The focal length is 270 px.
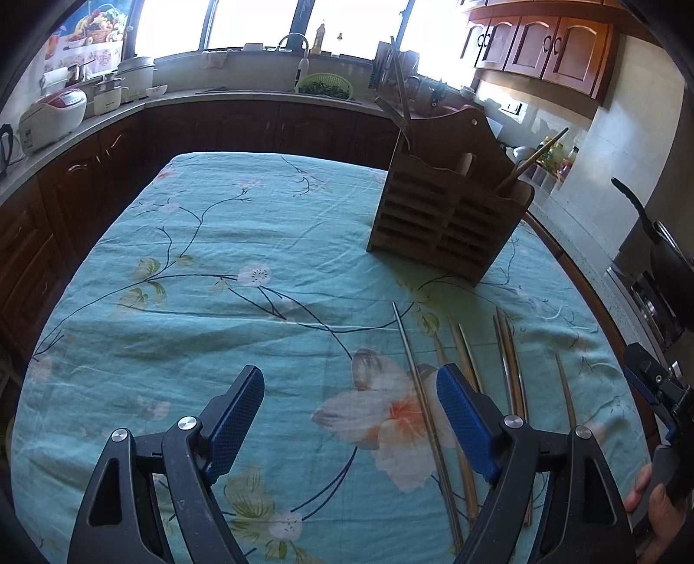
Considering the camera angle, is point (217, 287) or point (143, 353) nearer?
point (143, 353)

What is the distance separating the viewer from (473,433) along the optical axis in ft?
0.256

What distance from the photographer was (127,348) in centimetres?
16.0

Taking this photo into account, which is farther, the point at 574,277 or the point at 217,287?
the point at 574,277

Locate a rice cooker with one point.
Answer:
(52, 113)

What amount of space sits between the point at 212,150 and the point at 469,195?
1.333m

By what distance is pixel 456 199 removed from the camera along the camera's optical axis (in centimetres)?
24.7

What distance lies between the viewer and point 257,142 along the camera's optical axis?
1.106 m

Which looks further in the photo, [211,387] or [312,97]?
[312,97]

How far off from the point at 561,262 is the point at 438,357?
50.3 cm

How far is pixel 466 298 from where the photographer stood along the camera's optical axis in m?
0.296

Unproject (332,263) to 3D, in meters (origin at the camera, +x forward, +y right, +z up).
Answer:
(0.281, -0.018, 0.036)

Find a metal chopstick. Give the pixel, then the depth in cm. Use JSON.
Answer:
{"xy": [416, 382], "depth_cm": 20.8}

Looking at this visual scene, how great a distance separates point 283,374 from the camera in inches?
7.38

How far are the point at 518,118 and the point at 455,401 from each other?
5.794 feet

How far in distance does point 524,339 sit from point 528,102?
1589 millimetres

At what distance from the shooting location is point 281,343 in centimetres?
20.5

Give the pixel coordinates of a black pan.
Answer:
[663,256]

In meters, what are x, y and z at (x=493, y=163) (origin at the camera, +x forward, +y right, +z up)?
(0.255, 0.169, 0.158)

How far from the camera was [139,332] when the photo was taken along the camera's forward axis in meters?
0.172
